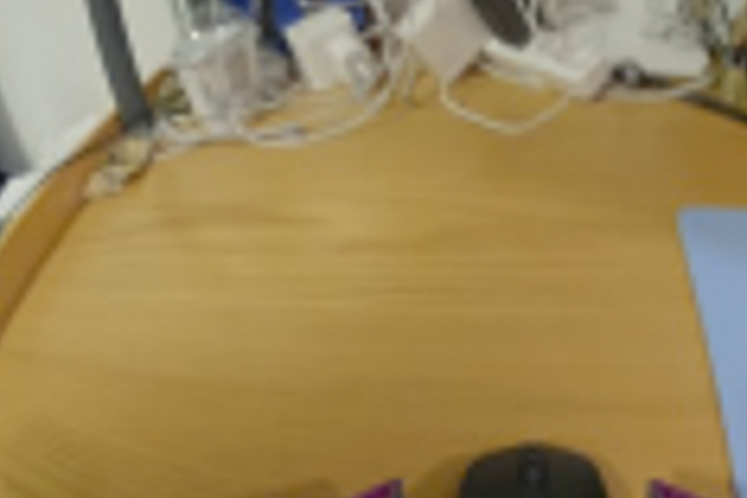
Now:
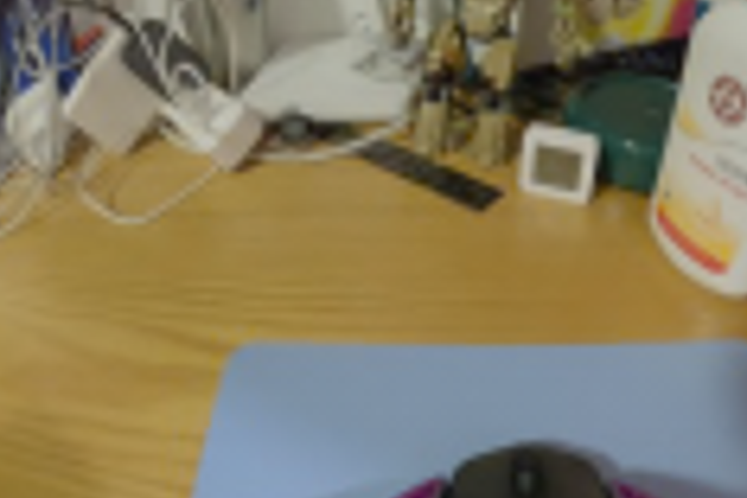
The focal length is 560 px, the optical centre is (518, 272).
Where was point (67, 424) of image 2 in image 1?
[537, 266]
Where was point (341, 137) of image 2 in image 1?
[660, 86]
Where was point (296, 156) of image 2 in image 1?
[631, 96]
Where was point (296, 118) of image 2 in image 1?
[633, 67]
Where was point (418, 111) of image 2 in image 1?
[721, 73]
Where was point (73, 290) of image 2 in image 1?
[476, 175]
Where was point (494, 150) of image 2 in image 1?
out of view
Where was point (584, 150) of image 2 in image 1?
out of view
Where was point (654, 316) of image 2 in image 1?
out of view
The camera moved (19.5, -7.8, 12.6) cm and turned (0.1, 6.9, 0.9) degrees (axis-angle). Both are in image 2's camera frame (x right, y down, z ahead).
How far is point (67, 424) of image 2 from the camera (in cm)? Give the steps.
Match in image 1: (537, 266)
Lens distortion: too large to triangulate
Estimated depth ≈ 19.9 cm
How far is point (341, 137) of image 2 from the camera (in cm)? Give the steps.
Match in image 1: (660, 86)
Lens distortion: too large to triangulate
Estimated depth ≈ 37.5 cm
